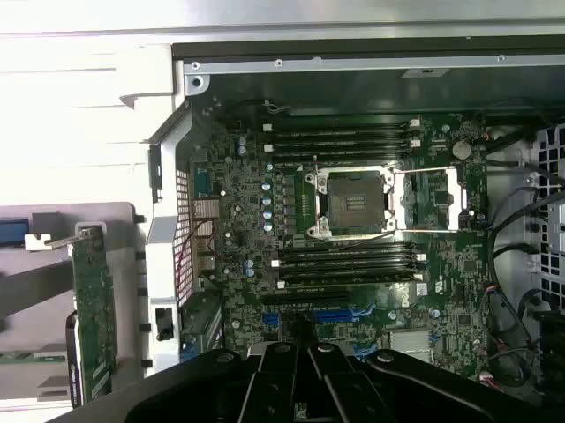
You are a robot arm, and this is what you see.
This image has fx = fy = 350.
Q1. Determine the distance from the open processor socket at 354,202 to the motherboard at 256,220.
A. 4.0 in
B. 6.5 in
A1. A.

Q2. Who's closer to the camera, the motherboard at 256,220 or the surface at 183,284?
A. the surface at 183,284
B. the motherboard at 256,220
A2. A.

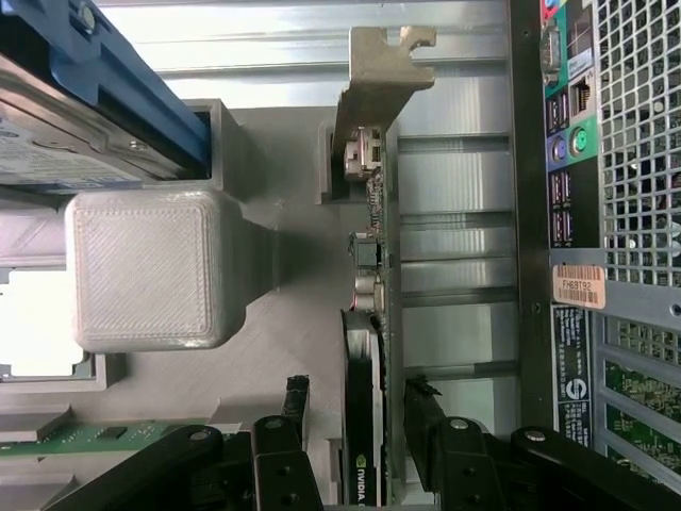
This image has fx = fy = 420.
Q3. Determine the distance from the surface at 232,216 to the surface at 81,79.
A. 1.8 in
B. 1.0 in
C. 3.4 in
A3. A.

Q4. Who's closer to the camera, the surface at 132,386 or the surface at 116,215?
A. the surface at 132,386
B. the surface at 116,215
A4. B.

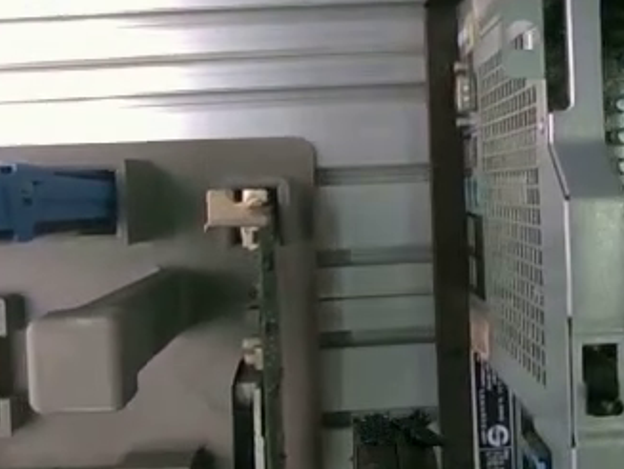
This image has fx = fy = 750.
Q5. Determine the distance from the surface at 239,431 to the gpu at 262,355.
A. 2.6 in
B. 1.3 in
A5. B.

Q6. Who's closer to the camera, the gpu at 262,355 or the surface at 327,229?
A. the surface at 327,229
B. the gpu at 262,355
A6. B.

